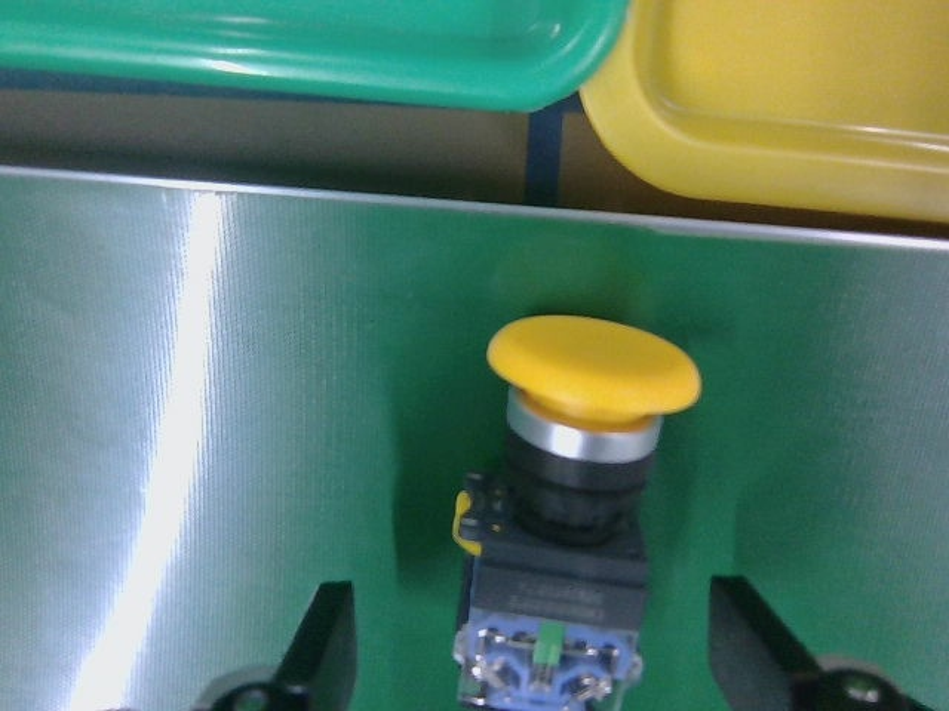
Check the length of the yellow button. approximately 42 mm
